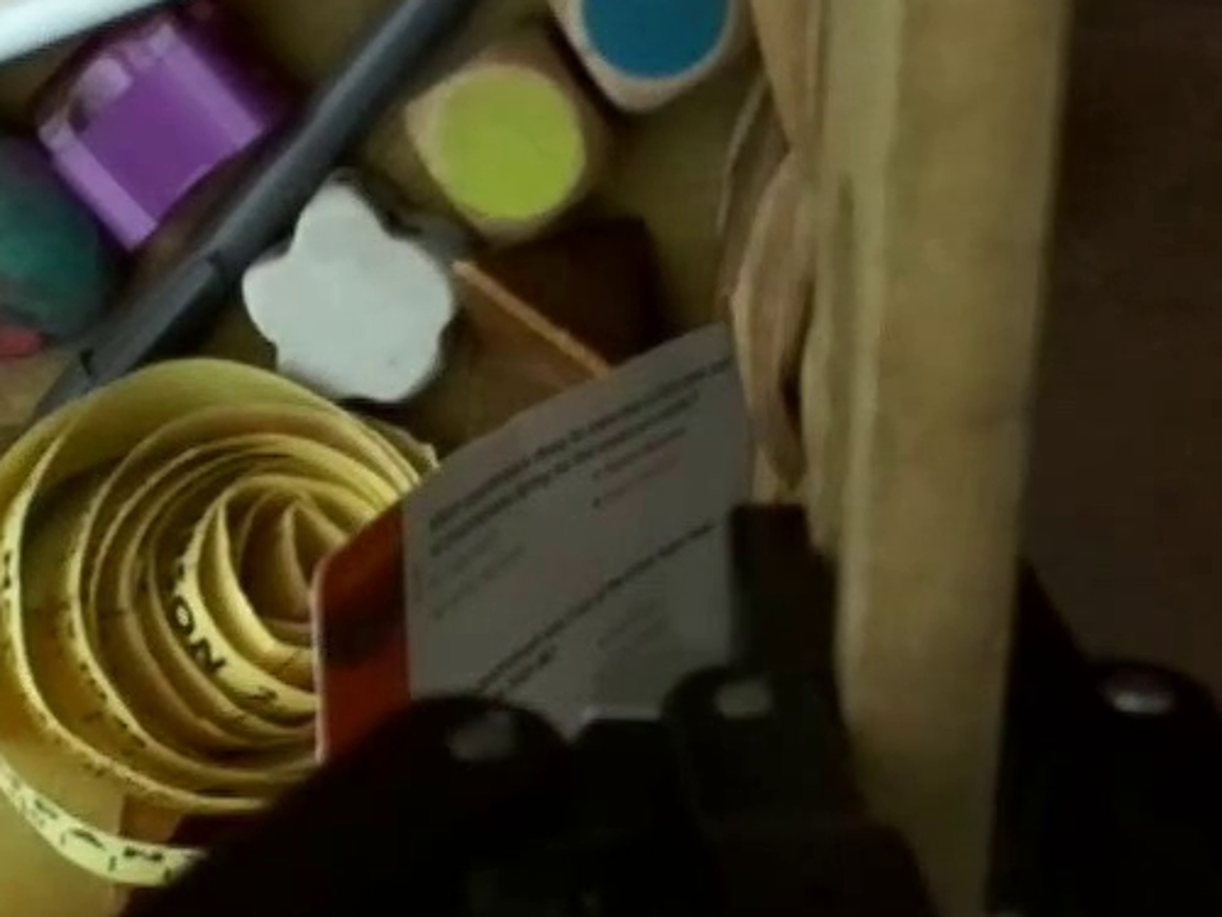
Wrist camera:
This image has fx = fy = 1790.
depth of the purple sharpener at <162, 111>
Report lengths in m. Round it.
0.21 m
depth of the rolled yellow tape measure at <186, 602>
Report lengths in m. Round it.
0.21 m
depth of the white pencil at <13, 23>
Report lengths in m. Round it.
0.21 m
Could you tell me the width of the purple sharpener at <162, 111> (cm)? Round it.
3 cm
